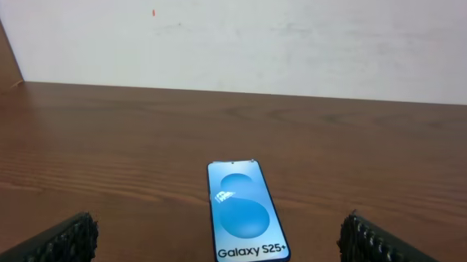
**Question:** How do I reposition the tool tip sideways and up or down so it's aimed at the phone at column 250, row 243?
[A] 1.2 inches right / 5.8 inches up [B] 1.2 inches left / 5.8 inches up [C] 1.2 inches left / 5.8 inches down [D] 1.2 inches right / 5.8 inches down
**Answer:** D

**Question:** Along the approach direction, how far must the gripper still advance to reach the phone?
[A] 3.5 inches [B] 9.6 inches [C] 4.9 inches [D] 6.8 inches
**Answer:** C

